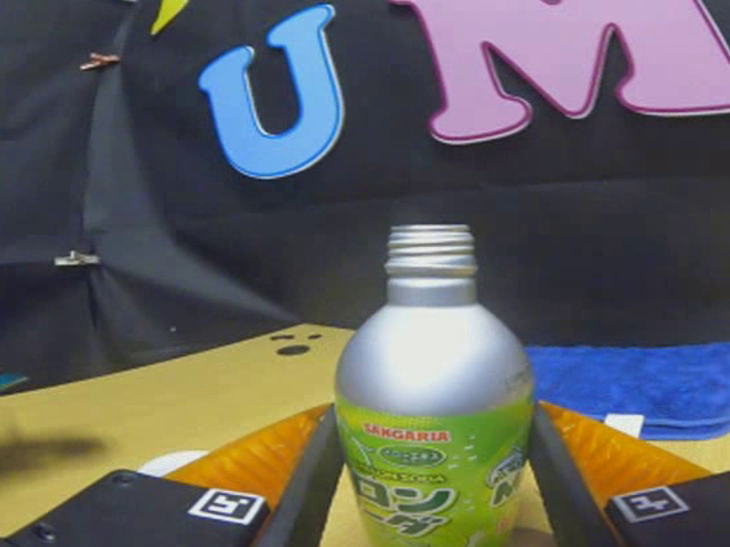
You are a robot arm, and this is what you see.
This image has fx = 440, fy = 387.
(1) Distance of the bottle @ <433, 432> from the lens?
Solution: 11 cm.
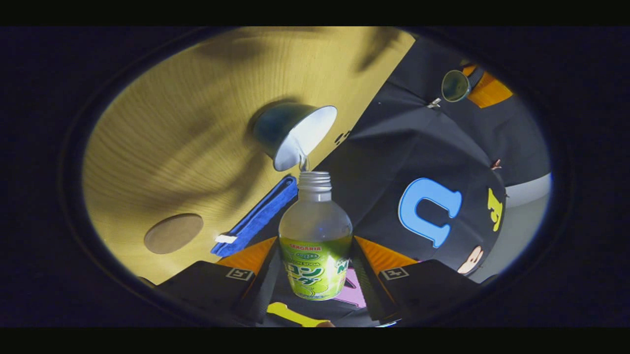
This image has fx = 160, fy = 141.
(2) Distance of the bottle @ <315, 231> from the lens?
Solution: 11 cm.
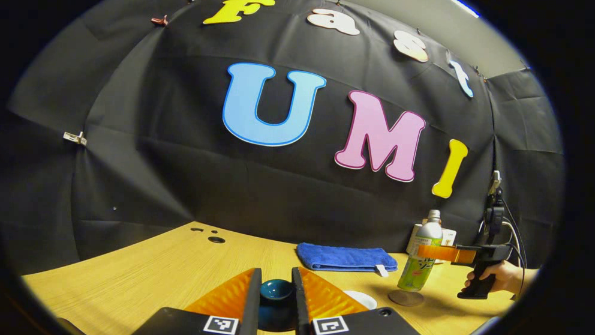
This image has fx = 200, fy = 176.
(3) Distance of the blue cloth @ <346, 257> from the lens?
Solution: 51 cm.
